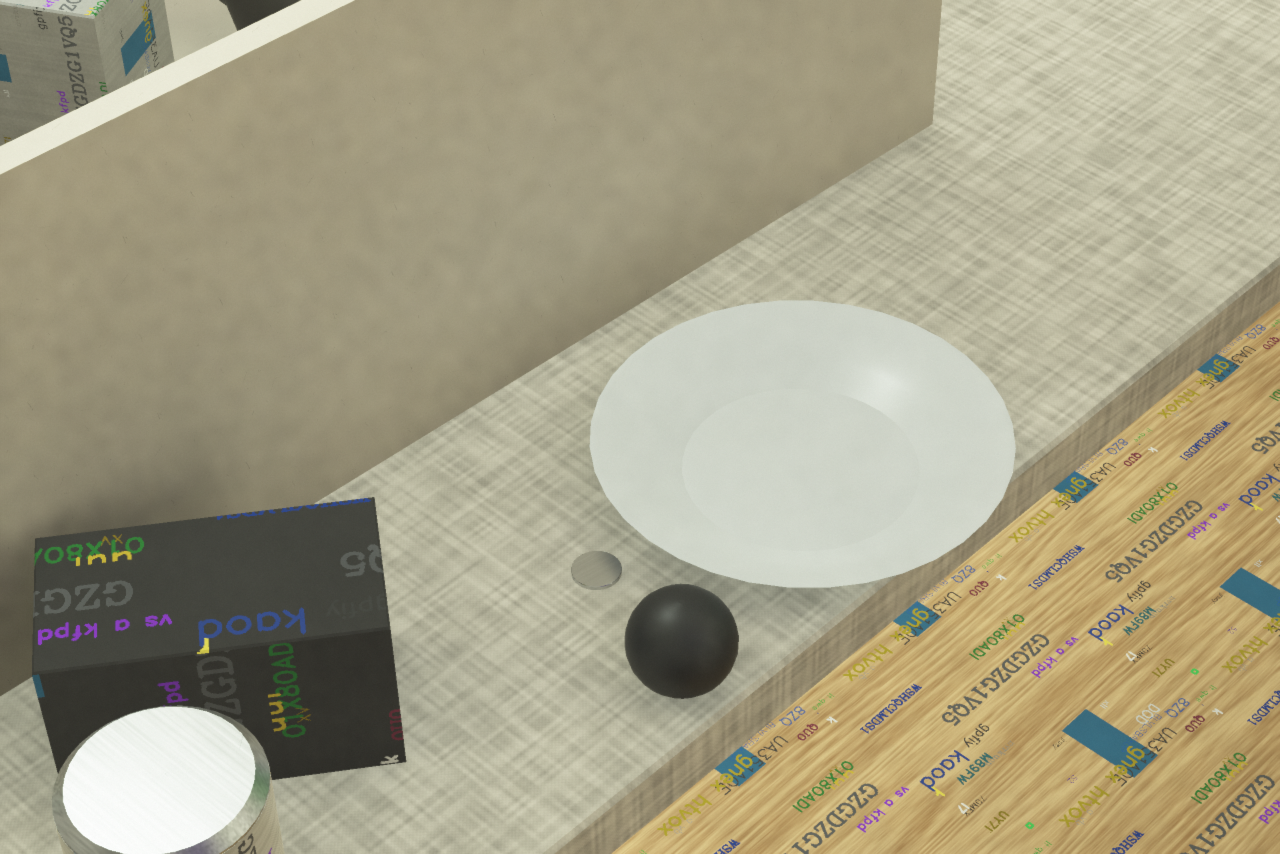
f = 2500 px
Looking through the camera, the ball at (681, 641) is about 91.4 cm away.
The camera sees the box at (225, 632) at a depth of 87.2 cm.
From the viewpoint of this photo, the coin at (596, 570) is 99.1 cm away.
